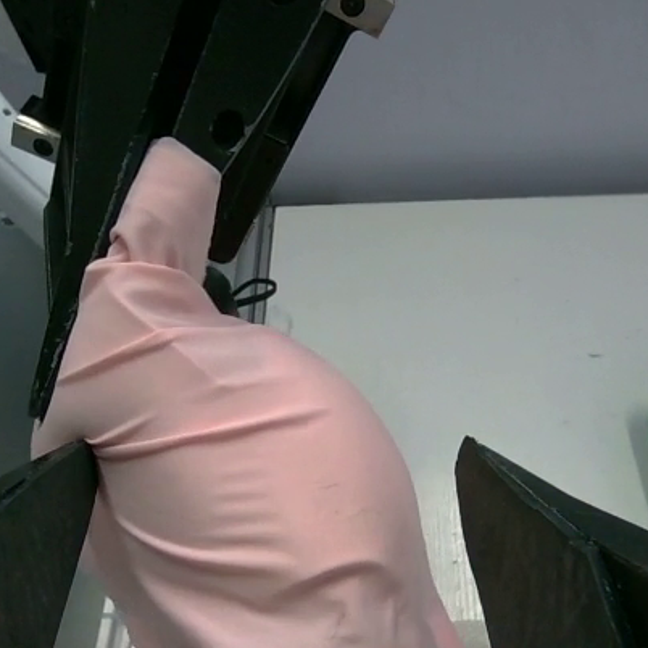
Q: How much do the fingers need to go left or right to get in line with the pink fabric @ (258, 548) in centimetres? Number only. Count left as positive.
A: 0.2
